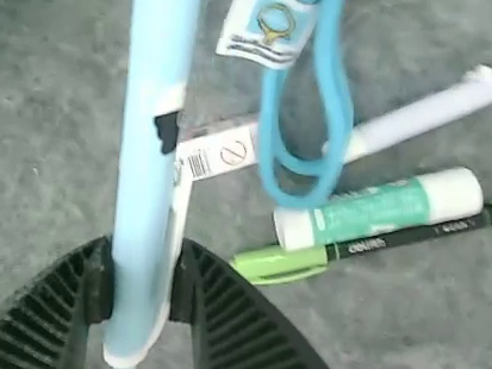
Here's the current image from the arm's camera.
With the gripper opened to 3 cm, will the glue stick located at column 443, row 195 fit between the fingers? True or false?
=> true
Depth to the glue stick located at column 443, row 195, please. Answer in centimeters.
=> Roughly 21.8 cm from the viewpoint.
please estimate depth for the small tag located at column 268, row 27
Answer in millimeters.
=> The depth is 203 mm.
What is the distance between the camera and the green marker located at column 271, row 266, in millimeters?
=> Close to 229 mm.
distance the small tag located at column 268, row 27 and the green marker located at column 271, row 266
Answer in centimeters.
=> Approximately 9.8 cm.
